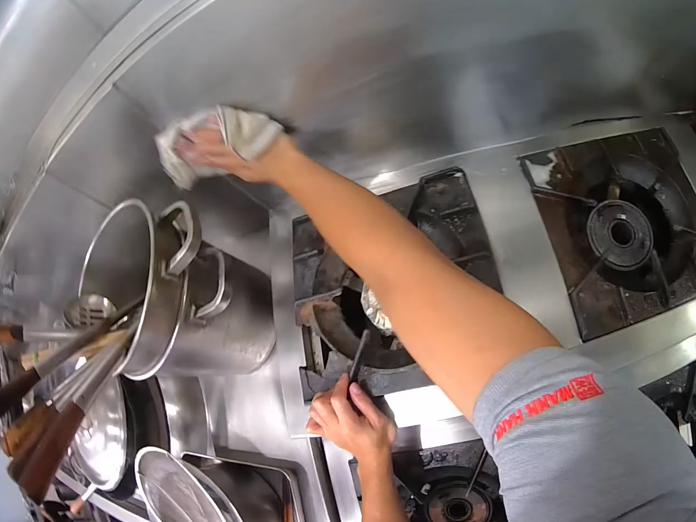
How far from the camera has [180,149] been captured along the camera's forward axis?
416 millimetres

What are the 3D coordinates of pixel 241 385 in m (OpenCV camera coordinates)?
(-0.223, 0.247, 0.628)

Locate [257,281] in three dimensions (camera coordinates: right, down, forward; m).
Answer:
(-0.166, 0.037, 0.600)

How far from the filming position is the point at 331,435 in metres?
0.41

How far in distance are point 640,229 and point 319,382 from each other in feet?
1.87

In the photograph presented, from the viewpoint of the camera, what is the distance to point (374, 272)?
29.6 centimetres

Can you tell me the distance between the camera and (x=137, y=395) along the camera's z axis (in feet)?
1.96

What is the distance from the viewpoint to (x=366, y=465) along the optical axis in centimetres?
39.2

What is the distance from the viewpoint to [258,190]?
625 mm

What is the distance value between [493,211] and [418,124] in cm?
20.2

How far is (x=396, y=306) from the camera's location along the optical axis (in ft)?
0.89

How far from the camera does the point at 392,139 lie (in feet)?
1.79

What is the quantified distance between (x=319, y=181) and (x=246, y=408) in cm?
47.4

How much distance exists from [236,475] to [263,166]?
56.2 centimetres

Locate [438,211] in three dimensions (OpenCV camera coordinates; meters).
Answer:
(0.135, -0.075, 0.492)

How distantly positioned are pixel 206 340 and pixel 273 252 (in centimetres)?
20.6

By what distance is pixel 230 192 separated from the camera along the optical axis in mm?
650

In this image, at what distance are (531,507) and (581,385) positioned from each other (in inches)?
2.88
